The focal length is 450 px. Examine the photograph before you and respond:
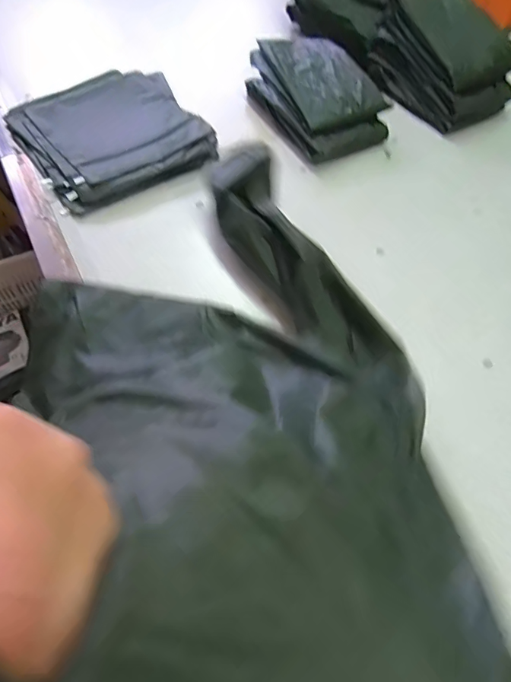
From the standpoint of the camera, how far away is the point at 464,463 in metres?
0.56

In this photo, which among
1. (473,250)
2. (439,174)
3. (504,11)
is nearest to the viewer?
(473,250)

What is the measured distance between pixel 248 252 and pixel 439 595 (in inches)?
19.82

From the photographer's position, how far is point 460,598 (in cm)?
34.9

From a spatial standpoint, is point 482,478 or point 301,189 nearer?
point 482,478

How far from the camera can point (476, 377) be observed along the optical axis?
624 mm

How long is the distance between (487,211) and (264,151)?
42.7cm

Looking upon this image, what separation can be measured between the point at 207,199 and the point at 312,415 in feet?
1.70

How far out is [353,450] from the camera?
39.3 cm

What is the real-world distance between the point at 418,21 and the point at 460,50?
0.352ft

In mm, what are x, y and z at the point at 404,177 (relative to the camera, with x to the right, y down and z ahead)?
(283, -310, 854)

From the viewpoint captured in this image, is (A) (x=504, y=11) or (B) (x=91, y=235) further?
(A) (x=504, y=11)

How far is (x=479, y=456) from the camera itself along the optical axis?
0.57 m

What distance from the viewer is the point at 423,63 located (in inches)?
36.73

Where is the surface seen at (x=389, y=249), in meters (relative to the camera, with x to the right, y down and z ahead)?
(0.226, -0.154, 0.755)

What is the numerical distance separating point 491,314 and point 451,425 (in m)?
0.19

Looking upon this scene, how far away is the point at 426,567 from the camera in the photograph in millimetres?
340

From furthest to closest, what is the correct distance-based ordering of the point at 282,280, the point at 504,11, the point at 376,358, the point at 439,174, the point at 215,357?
1. the point at 504,11
2. the point at 439,174
3. the point at 282,280
4. the point at 376,358
5. the point at 215,357

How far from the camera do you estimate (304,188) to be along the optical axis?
31.87 inches

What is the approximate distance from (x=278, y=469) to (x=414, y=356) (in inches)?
15.64

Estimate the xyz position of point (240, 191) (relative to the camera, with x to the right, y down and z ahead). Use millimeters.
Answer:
(-23, -228, 684)

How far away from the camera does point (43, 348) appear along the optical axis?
642mm

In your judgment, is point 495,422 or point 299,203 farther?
point 299,203
